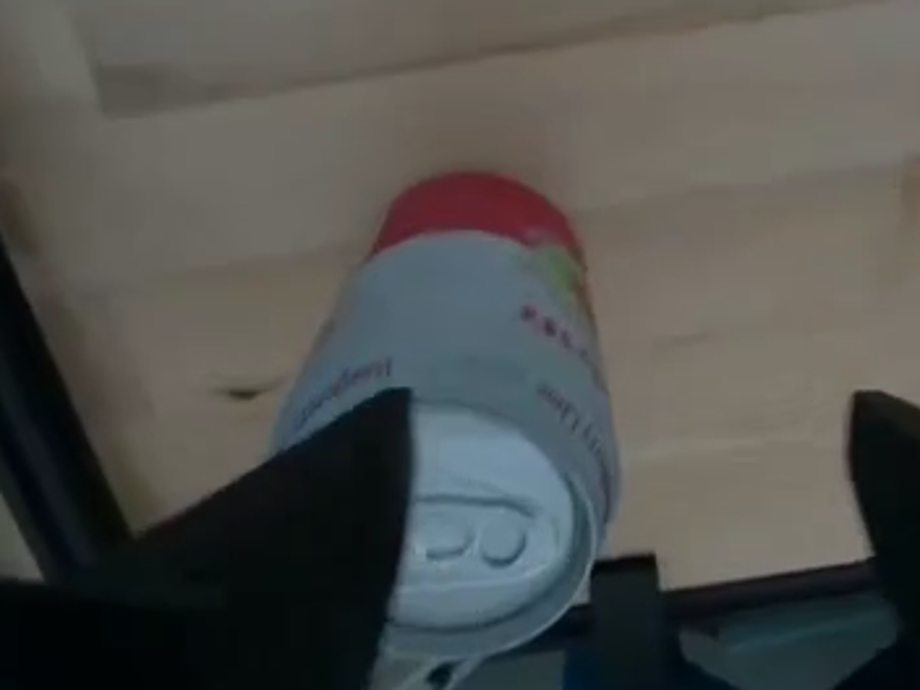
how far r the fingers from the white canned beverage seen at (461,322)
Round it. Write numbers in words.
Six centimetres

